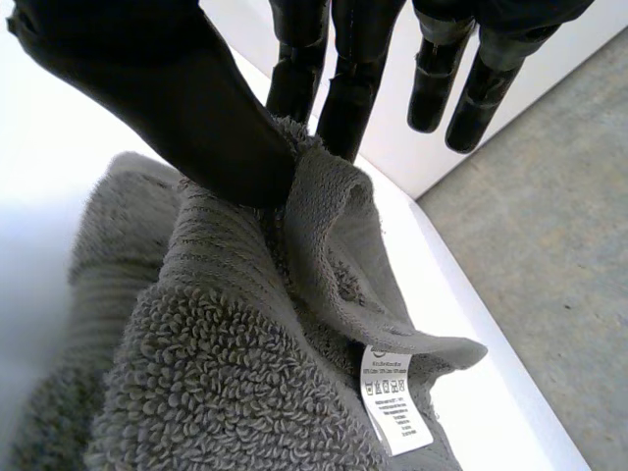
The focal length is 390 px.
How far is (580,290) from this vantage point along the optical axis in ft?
1.65

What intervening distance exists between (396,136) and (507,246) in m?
0.32

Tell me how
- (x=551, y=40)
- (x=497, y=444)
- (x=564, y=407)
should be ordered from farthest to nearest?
(x=551, y=40)
(x=564, y=407)
(x=497, y=444)

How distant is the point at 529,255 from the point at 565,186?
11.0 cm

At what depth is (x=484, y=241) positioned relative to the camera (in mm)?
606

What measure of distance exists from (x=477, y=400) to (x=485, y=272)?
0.31 metres

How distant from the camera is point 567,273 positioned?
1.702 ft

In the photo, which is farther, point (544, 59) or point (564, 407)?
point (544, 59)

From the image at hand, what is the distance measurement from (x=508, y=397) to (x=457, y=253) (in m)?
0.28

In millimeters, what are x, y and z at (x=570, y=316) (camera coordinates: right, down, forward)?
(342, 111, 504)

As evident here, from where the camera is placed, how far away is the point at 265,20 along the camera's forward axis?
671 mm

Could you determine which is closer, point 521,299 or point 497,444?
point 497,444

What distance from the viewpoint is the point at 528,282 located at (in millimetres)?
549

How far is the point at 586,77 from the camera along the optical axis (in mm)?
566

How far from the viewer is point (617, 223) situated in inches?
19.50

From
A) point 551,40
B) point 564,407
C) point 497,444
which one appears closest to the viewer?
point 497,444

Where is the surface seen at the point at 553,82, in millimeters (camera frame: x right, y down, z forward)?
(378, -232, 595)

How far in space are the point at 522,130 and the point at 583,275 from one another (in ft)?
0.80

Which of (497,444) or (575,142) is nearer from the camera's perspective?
(497,444)

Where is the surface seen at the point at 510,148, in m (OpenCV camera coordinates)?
(0.320, -0.134, 0.615)

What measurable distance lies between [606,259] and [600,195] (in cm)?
8.8

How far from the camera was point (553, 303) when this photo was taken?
1.706ft

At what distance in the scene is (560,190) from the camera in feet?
1.81
